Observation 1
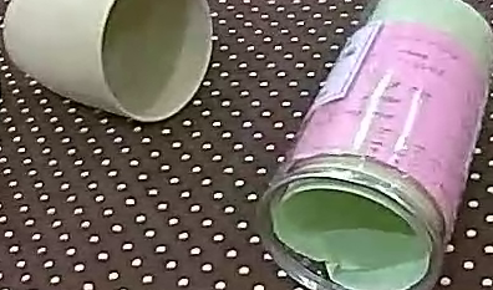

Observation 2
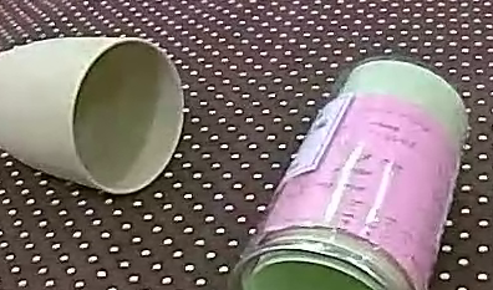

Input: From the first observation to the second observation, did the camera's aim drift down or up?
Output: Up
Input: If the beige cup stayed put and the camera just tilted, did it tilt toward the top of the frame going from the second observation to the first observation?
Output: No
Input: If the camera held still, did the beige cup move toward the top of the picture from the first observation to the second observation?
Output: No
